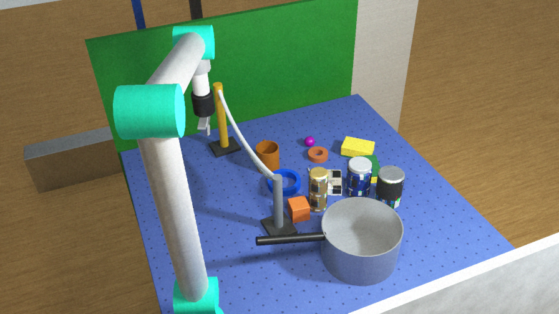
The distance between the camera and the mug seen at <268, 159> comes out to 1.51 metres.
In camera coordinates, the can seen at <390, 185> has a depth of 1.36 metres.
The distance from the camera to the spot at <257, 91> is 1.81 metres.
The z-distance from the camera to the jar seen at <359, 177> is 1.40 metres.
